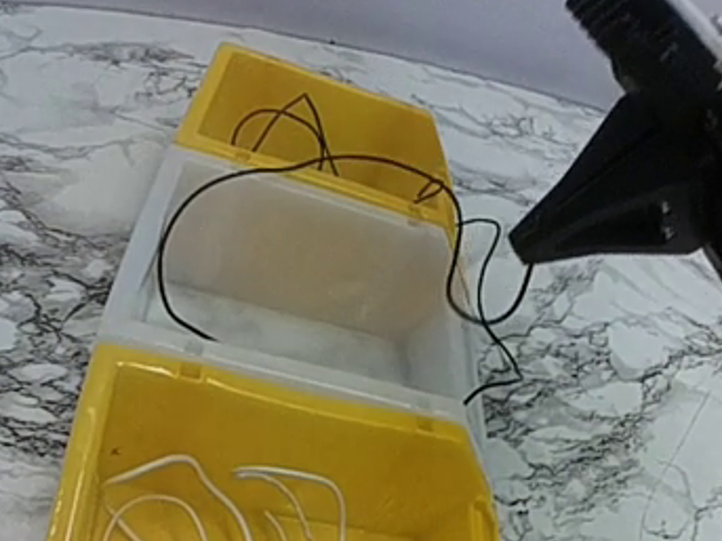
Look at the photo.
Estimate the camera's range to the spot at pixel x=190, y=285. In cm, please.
~36.8 centimeters
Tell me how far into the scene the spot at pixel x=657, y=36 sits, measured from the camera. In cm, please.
~18.7 centimeters
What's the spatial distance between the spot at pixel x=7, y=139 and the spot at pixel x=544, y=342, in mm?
~366 millimeters
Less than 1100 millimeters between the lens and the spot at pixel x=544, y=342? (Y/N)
Y
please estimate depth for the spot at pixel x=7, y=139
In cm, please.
~40.1 centimeters
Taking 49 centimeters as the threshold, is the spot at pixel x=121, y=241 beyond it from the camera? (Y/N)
N
